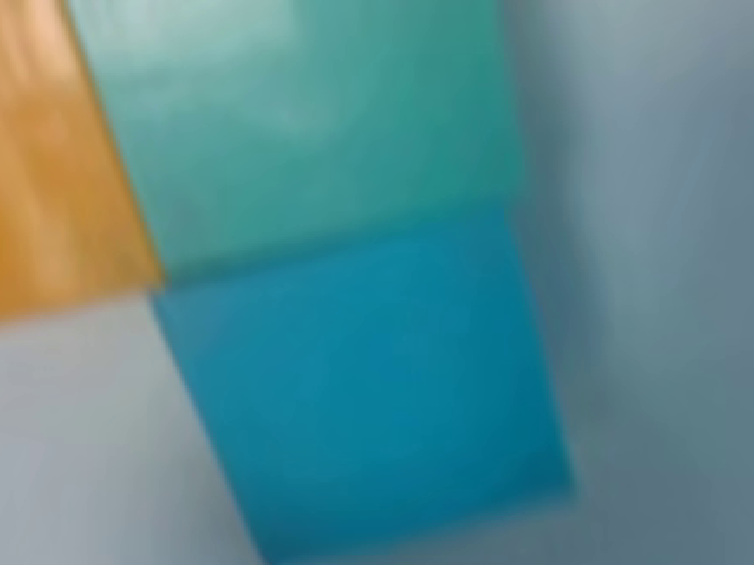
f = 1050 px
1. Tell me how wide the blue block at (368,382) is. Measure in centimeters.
3.9 cm
